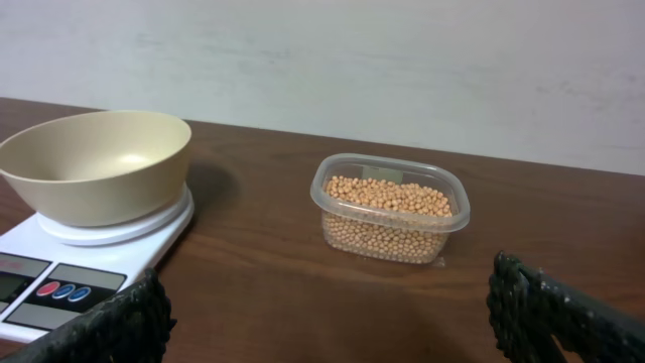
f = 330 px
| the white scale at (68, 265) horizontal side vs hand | left |
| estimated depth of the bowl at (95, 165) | 0.377 meters |
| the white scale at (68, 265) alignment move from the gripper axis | 0.223 meters left; 0.116 meters down |
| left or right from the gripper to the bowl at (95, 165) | left |
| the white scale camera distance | 0.286 meters |
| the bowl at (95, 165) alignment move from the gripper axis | 0.262 meters left; 0.070 meters down |
